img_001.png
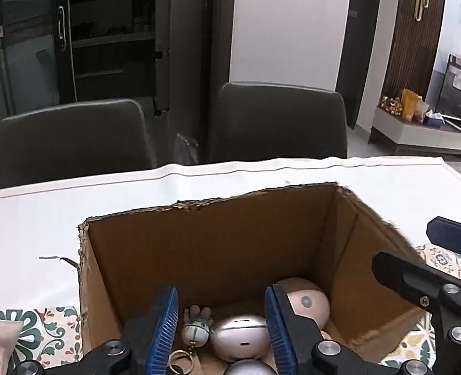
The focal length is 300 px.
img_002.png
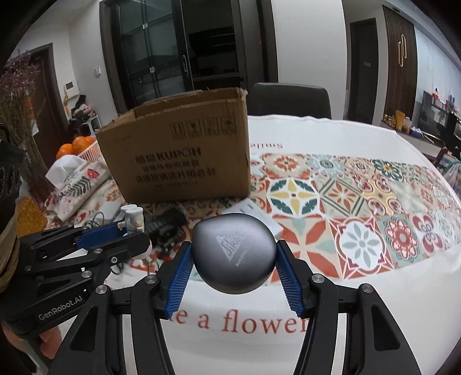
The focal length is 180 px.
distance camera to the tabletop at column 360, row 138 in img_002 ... 0.43 metres.
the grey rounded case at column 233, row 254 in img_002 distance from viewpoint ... 0.10 metres.
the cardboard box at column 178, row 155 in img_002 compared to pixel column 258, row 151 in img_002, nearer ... The cardboard box at column 178, row 155 in img_002.
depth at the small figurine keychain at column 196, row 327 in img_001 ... 0.26 metres.
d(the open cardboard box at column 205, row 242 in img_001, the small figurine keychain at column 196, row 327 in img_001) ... 0.09 metres.
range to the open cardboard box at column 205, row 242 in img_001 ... 0.25 metres.
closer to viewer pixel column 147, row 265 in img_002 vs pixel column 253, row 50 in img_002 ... Pixel column 147, row 265 in img_002.
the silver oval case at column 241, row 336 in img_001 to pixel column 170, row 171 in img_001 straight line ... 0.36 metres.
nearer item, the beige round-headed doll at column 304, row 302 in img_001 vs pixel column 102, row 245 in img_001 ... Pixel column 102, row 245 in img_001.
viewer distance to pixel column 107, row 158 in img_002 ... 0.22 metres.
